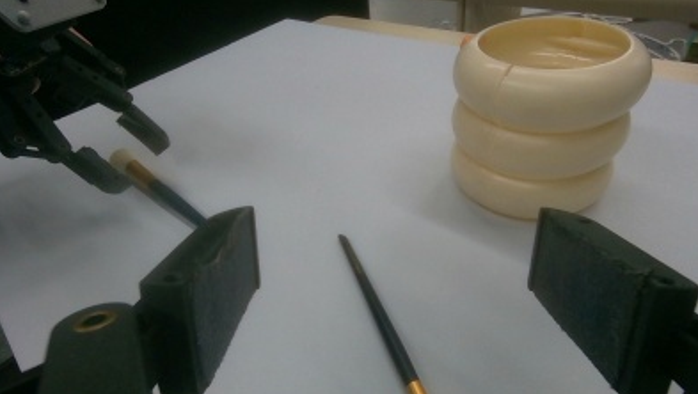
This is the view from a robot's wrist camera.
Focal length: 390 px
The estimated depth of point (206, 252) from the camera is 0.075 m.
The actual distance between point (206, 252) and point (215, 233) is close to 0.008 m.
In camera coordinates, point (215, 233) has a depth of 0.082 m.
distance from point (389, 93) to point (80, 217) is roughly 0.304 m
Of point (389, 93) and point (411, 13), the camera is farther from point (411, 13).
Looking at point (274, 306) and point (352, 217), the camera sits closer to point (274, 306).
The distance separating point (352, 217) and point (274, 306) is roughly 0.083 m.
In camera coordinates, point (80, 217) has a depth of 0.317 m.
